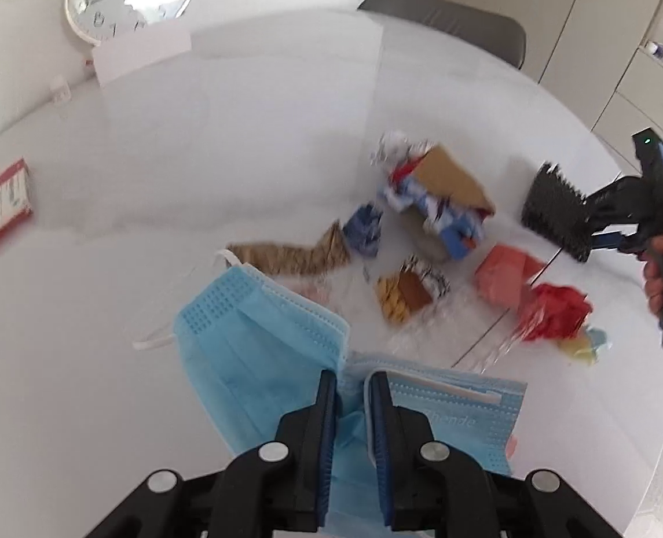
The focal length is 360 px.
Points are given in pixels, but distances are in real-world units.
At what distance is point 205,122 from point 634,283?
0.571m

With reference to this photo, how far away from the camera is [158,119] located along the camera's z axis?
0.410m

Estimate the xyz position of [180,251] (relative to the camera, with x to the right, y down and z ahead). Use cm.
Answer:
(-13.0, -1.7, 28.8)

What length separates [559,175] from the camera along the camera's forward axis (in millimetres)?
377

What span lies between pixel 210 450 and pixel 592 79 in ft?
7.003

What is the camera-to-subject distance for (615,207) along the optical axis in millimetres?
249

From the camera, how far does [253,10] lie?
65.8 cm

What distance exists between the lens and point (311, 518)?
6.0 centimetres

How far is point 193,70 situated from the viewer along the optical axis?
50.1 centimetres

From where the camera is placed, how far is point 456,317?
27.2 cm

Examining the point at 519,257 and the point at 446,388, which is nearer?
the point at 446,388

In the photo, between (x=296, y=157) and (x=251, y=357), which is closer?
(x=251, y=357)

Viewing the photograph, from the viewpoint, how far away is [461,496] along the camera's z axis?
56 millimetres

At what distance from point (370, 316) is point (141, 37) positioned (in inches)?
24.96

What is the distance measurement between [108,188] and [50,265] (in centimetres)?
10.7

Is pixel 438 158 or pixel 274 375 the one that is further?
pixel 438 158

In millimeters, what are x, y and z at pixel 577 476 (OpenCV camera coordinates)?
(195, 161, 195)
